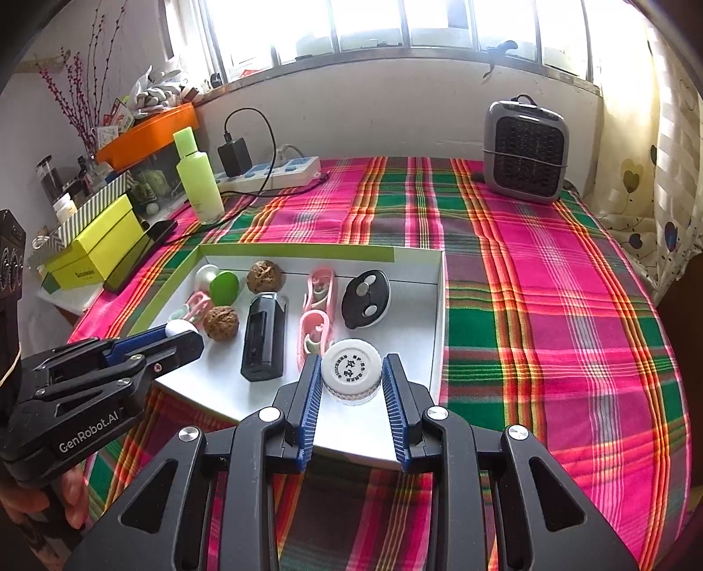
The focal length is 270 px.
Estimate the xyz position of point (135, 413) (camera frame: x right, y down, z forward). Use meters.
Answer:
(-0.089, 0.050, 0.078)

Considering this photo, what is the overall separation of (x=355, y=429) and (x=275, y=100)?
62.6 centimetres

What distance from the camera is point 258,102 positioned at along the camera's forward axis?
474mm

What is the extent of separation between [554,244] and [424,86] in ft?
1.296

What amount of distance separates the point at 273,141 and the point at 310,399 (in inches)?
23.93

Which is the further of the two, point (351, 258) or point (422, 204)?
point (422, 204)

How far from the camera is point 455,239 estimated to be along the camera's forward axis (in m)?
0.250

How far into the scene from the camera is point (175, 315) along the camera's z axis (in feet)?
0.660

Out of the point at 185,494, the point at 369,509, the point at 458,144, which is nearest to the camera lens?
the point at 185,494

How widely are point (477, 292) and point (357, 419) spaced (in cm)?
13.6

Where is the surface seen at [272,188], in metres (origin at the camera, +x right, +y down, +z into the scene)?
(-0.127, -0.176, 0.410)

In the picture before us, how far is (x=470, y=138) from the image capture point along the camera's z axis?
0.448 m

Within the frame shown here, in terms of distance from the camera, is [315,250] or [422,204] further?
[422,204]

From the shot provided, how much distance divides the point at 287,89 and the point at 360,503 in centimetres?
66.2

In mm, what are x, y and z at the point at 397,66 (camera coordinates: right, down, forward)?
(93, -442, 377)

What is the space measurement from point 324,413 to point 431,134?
1.774 ft

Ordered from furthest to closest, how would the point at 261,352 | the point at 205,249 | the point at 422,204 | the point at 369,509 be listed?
the point at 422,204, the point at 205,249, the point at 261,352, the point at 369,509

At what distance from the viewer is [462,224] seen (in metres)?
0.269

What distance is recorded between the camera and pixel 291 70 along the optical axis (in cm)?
41.5

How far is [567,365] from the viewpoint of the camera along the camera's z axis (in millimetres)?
142

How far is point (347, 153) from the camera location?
1.754 feet

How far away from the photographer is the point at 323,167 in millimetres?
450
